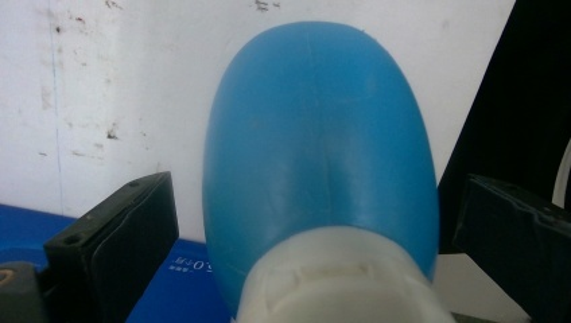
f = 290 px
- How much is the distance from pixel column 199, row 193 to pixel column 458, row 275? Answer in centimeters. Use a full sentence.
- The segment joining pixel column 199, row 193 and pixel column 458, row 275 has a length of 110.4 centimeters.
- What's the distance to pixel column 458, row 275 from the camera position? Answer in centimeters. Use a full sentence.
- Measured from the camera, pixel column 458, row 275 is 102.2 centimeters away.
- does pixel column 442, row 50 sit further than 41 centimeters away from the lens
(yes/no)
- no
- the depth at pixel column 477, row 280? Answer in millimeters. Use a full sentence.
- Seen from the camera, pixel column 477, row 280 lies at a depth of 1030 millimeters.
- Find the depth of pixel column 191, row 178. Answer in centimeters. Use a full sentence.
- Seen from the camera, pixel column 191, row 178 lies at a depth of 23.0 centimeters.
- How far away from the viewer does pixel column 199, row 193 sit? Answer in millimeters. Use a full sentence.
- Pixel column 199, row 193 lies at roughly 234 millimeters from the camera.
